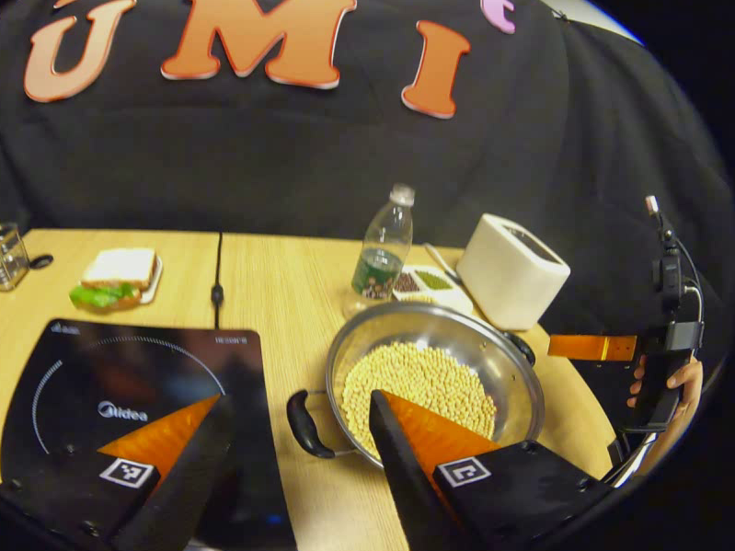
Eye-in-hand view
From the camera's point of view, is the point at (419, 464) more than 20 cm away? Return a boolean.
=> false
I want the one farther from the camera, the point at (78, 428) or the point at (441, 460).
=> the point at (78, 428)
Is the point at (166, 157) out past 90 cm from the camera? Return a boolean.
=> false
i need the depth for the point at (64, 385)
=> roughly 15.1 cm
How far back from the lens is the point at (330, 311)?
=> roughly 44.7 cm
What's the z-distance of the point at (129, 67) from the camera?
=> roughly 26.8 cm
